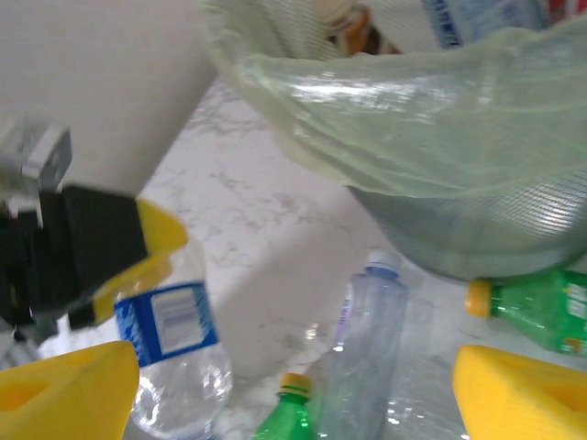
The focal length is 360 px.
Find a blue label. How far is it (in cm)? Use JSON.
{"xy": [168, 323], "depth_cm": 20.9}
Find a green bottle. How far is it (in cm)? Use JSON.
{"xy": [288, 422], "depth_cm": 31.7}
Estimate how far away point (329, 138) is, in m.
0.152
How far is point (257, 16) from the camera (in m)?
0.228
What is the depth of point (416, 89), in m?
0.103
